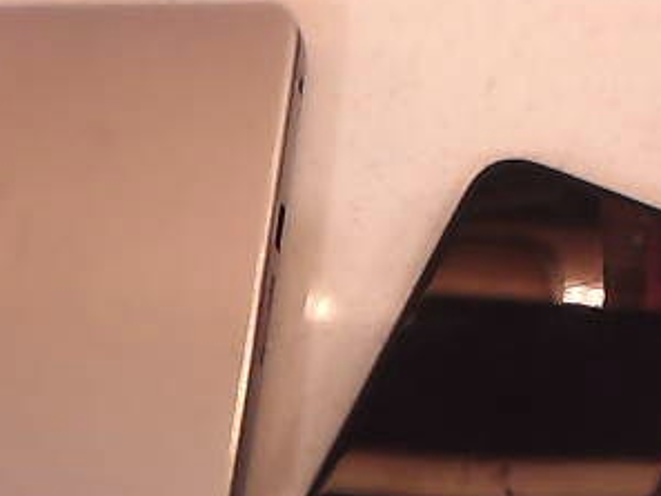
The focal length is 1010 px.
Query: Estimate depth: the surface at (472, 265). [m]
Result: 0.270 m
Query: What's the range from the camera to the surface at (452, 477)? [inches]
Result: 9.9 in
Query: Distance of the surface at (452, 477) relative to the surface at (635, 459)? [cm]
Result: 4.5 cm
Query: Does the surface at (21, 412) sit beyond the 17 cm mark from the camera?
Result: yes
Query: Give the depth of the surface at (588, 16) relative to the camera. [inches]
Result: 11.7 in
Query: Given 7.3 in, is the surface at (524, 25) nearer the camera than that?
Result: no
